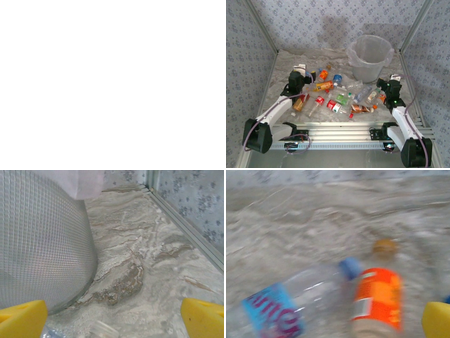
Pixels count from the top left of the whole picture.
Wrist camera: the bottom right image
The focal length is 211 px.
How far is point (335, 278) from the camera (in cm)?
28.4
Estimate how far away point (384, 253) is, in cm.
32.7
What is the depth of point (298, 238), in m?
0.393
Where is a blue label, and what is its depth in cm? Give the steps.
Pixel: (274, 318)
Edge pixels: (254, 328), (296, 307)
Apparent span = √((296 - 254)² + (328 - 307)²) = 47 px
Physical span ≈ 4.8 cm
Depth = focal length × physical span / apparent span = 211 × 4.8 / 47 = 21.5 cm
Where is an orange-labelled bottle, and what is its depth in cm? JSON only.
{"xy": [378, 299], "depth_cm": 24.4}
